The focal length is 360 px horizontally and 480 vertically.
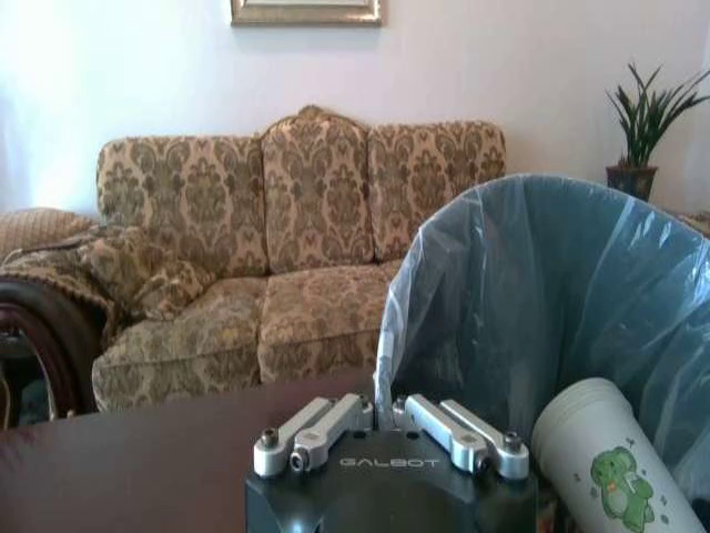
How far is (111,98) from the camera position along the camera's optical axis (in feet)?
6.068

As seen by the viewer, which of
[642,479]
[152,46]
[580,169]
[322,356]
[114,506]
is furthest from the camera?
[580,169]

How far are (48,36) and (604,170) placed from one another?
3.251 m

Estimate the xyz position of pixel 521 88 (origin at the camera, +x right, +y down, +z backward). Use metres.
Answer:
(1.002, -0.838, -2.210)

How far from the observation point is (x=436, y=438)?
0.148 meters

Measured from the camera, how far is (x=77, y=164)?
1.879 meters

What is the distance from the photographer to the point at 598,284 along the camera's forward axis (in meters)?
0.238

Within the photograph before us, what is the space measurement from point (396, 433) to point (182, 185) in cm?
178.2

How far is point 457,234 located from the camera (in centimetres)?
21.7

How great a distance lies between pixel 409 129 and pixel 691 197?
218.4cm

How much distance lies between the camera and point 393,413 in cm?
17.2

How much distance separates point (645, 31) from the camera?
228.8 centimetres

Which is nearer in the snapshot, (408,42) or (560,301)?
(560,301)

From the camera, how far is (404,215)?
185.5cm

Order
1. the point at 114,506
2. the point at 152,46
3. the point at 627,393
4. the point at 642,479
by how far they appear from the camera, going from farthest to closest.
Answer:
the point at 152,46 > the point at 114,506 > the point at 627,393 > the point at 642,479

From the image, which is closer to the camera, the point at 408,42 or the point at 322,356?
the point at 322,356

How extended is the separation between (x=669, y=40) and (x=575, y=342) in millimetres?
3017

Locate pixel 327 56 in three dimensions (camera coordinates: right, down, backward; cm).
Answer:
(-17.4, -88.7, -199.2)

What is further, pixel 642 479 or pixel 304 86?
pixel 304 86

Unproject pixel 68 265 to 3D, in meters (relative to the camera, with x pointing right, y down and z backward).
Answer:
(-1.001, -0.010, -1.231)

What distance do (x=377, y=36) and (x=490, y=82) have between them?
722 millimetres

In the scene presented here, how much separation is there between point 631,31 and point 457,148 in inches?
56.40

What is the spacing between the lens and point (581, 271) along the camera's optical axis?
0.788ft
